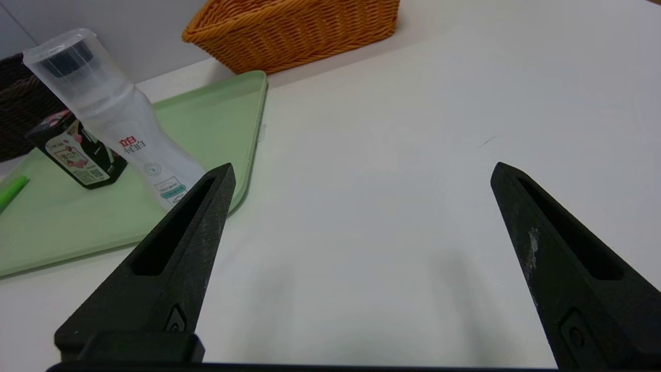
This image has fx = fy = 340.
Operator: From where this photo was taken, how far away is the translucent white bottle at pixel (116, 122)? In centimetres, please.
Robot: 20.7 centimetres.
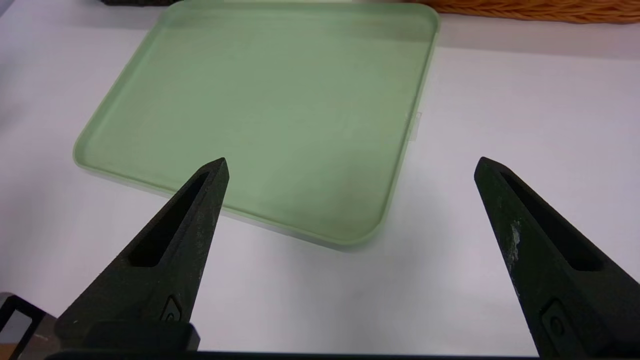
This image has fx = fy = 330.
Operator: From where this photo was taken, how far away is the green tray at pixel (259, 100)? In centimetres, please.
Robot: 35.3 centimetres.
